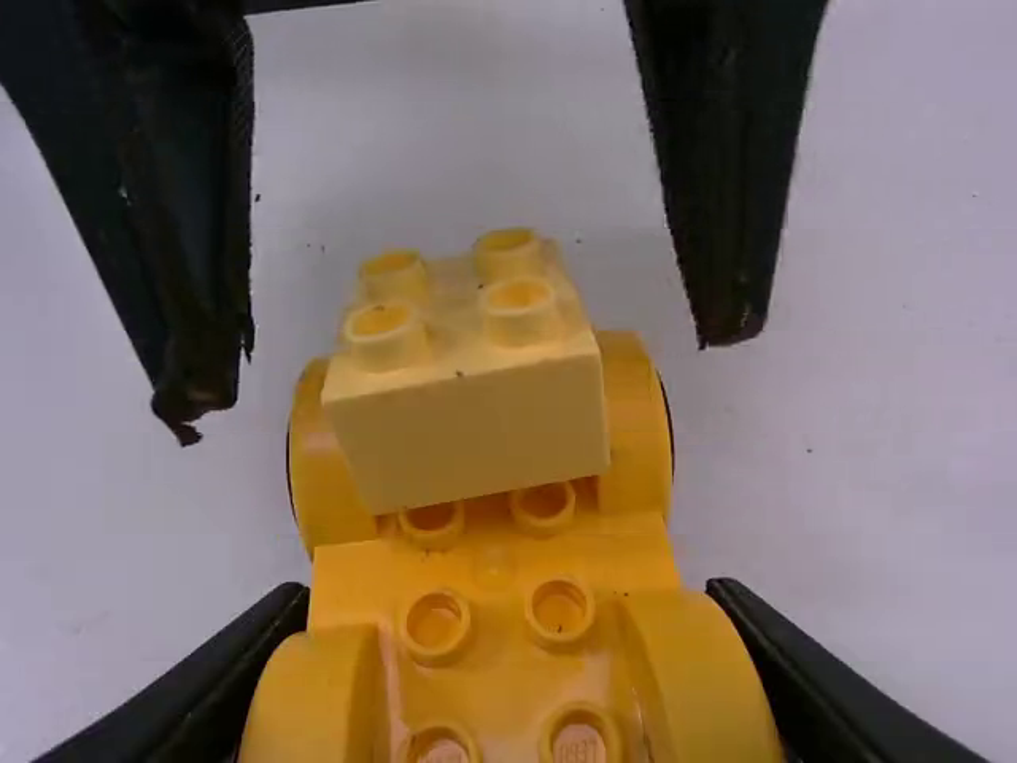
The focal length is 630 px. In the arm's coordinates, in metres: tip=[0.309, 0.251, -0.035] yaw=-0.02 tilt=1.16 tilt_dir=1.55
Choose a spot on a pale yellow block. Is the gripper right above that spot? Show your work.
Pale yellow block: at (479, 437)
Where the gripper would land: (514, 617)
Error right in the image ≈ -0.004 m
Error up in the image ≈ 0.012 m
Image right, in the arm's axes = (cos(yaw), sin(yaw)) = (cos(-0.02), sin(-0.02)) = (1.000, -0.020)
Image up, in the arm's axes = (-sin(yaw), cos(yaw)) = (0.020, 1.000)
Move = error right × image right + error up × image up = -0.004 × (1.000, -0.020) + 0.012 × (0.020, 1.000) = (-0.004, 0.012) m
Target = tip + move = (0.309, 0.251) + (-0.004, 0.012) = (0.305, 0.263) m
Length of the move = √((-0.004)² + 0.012²) = 0.013 m
Lined up (within 0.02 m)? 0.013 < 0.02, so yes
